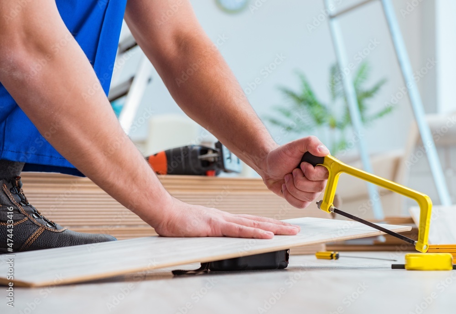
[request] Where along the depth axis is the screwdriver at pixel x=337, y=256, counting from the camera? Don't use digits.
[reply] four feet
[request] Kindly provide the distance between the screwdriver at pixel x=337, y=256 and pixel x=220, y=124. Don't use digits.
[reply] one foot
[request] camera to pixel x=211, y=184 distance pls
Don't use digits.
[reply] five feet
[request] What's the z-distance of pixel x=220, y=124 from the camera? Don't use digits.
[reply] four feet
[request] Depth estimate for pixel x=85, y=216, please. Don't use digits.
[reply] five feet
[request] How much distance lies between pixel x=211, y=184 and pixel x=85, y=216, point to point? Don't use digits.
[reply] one foot
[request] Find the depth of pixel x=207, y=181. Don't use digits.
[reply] five feet
